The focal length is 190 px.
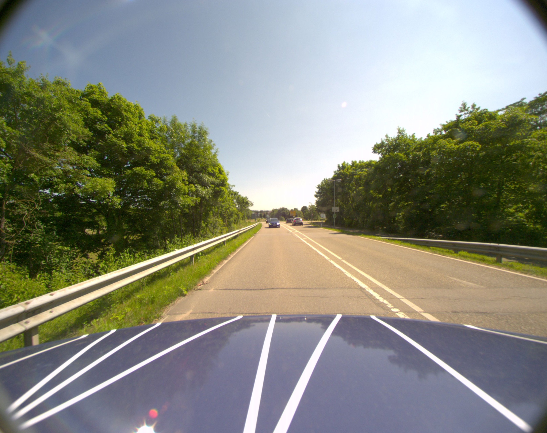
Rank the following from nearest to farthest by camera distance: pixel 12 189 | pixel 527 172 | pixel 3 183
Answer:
pixel 3 183 → pixel 12 189 → pixel 527 172

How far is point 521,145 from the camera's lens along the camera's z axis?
9.50m

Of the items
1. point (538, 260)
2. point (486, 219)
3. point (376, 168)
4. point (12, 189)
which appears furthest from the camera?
point (376, 168)

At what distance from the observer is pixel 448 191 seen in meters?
13.0

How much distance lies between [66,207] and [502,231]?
26.2m

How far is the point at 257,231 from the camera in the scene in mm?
21828

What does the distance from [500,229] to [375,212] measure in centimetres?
1275

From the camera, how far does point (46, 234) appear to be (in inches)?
320

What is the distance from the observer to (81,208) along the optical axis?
13723 millimetres

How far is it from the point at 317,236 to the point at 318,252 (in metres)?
6.76

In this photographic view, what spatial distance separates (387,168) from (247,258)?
17.3m

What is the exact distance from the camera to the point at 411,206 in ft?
57.2

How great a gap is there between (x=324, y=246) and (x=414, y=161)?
1178cm

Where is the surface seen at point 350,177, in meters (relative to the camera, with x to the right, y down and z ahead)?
(13.45, -7.23, 34.10)

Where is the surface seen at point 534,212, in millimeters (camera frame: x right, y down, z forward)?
(13249, -296, 9807)

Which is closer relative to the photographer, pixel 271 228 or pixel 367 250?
pixel 367 250

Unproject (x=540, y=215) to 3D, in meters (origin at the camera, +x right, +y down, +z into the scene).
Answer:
(13.27, -0.15, 9.58)

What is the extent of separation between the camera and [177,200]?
1082 cm

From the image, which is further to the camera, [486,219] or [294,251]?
[486,219]

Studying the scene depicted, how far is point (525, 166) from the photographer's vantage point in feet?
29.8

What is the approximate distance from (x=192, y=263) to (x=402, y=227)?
68.0 ft

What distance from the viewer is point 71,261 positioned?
8.75 meters

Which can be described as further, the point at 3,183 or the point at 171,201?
the point at 171,201
